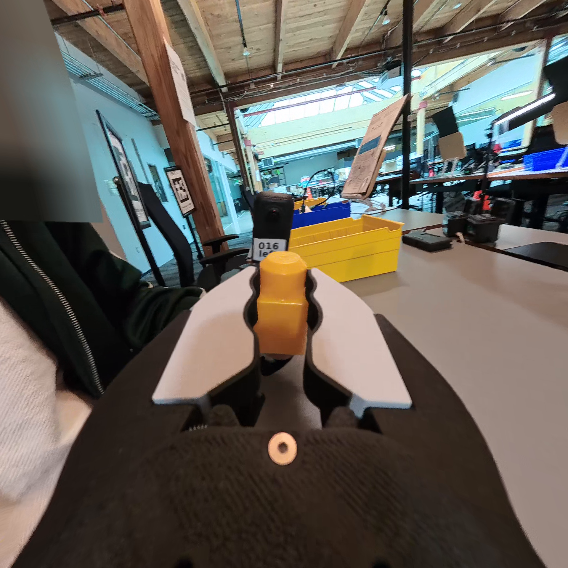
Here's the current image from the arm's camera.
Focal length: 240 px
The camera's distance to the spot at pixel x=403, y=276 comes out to 49 centimeters.
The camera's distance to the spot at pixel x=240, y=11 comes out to 348 centimeters.
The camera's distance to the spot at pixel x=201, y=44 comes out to 357 centimeters.
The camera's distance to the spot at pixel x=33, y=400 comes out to 22 centimeters.
